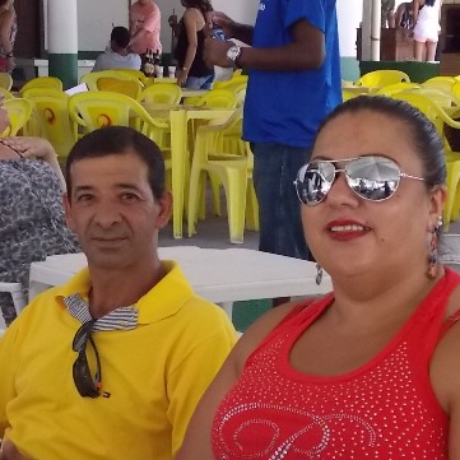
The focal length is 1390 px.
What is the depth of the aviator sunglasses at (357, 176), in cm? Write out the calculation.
Endpoints: (294, 186), (424, 179)
Physical size ≈ 15.2 cm
Size in the image = √((424 − 294)² + (186 − 179)²) = 130 px
Distance from the camera = focal length × physical size / size in the image = 1390 × 15.2 / 130 = 162.5 cm
